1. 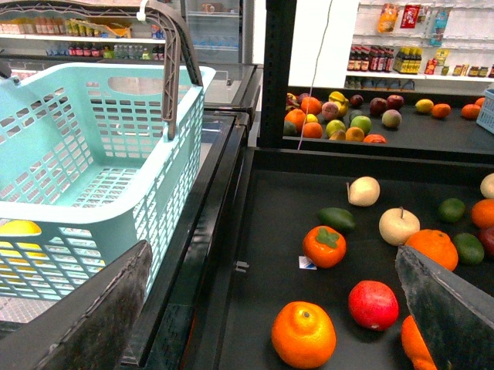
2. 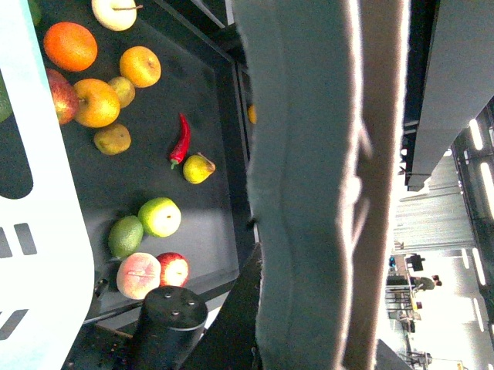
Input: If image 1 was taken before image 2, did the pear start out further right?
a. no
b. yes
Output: b
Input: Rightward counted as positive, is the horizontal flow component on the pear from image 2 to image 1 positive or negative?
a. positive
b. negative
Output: a
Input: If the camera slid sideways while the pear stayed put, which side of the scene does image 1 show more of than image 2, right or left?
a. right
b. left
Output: b
